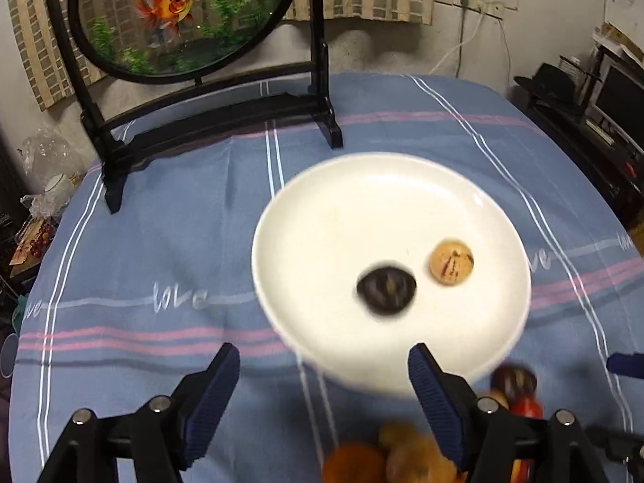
At the same distance, could all of the white plate at (358, 212) be captured in a frame sized to just contain the dark purple fruit at (387, 289)? Answer: no
Scanning sideways across the image, starting from which edge, left or right, would the black stand at (121, 159) turn up sooner? Answer: left
